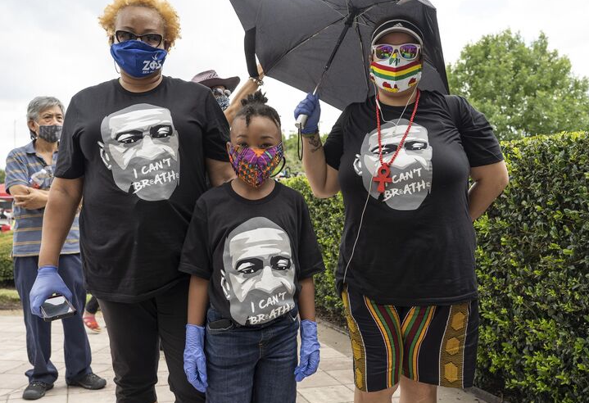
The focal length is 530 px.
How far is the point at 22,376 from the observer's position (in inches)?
177

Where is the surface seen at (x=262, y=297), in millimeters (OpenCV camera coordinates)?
(-122, 369, 2025)

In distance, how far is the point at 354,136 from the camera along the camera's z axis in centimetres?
228

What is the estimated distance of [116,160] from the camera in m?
2.11

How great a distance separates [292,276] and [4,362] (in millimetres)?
4225

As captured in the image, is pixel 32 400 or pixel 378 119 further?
pixel 32 400

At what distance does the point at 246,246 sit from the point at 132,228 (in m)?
0.46

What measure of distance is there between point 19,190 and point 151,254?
7.81 ft

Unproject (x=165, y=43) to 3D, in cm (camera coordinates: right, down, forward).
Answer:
(-57, -69, 232)

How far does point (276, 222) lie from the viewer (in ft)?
6.91

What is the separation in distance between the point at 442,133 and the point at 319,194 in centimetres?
66

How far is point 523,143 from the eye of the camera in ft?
11.2

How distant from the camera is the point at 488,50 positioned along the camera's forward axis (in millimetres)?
25606

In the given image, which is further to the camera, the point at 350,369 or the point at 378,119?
the point at 350,369

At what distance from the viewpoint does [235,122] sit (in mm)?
2168

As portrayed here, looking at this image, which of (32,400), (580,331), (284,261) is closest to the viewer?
(284,261)

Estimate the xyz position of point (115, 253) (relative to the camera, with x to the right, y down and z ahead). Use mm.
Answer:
(-714, 207, 2109)

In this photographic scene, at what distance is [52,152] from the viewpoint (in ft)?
14.1

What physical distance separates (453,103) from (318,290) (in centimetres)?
487

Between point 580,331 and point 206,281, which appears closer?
point 206,281

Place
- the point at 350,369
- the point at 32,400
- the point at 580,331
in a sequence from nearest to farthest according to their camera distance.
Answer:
1. the point at 580,331
2. the point at 32,400
3. the point at 350,369

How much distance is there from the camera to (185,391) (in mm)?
2170

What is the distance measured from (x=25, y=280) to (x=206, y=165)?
8.09ft
